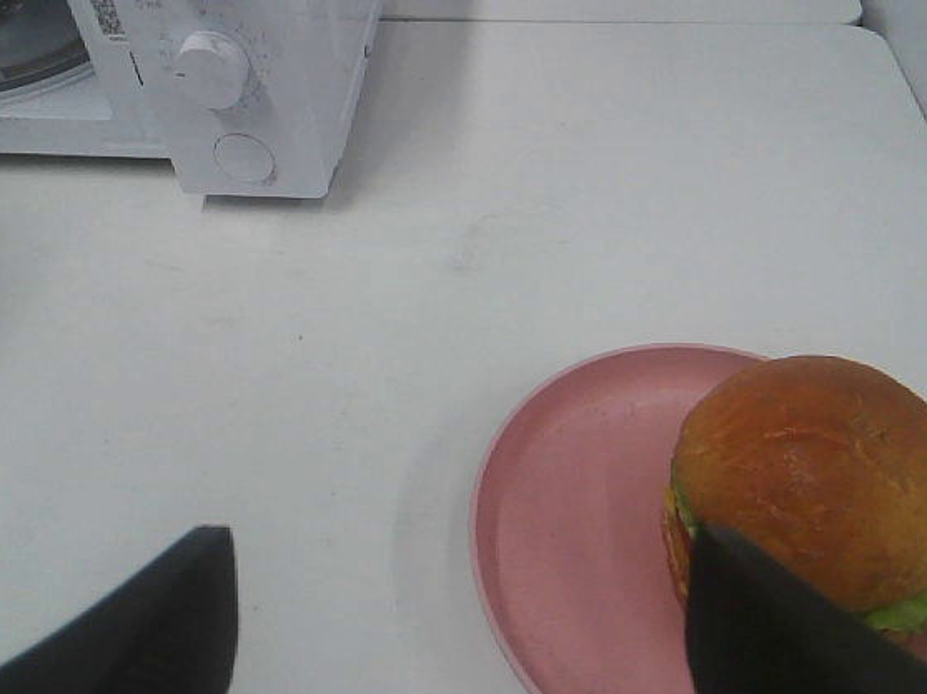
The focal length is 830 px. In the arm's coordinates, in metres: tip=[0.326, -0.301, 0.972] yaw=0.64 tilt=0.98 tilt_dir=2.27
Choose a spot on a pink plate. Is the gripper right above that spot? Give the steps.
Pink plate: pixel (573, 551)
Spot straight below the gripper: below the picture
Gap right in the picture ≈ 0.034 m
Gap up in the picture ≈ 0.103 m
Picture right, in the arm's axes = (cos(yaw), sin(yaw)) = (cos(0.64), sin(0.64)) = (0.802, 0.597)
Picture up, in the arm's axes = (-sin(yaw), cos(yaw)) = (-0.597, 0.802)
Move = gap right * picture right + gap up * picture up = 0.034 * (0.802, 0.597) + 0.103 * (-0.597, 0.802) = (-0.034, 0.103) m
New position = tip + move = (0.326, -0.301) + (-0.034, 0.103) = (0.292, -0.198) m
Length of the move = sqrt((-0.034)^2 + 0.103^2) = 0.108 m
Lined up (within 0.02 m)? 0.108 >= 0.02, so no
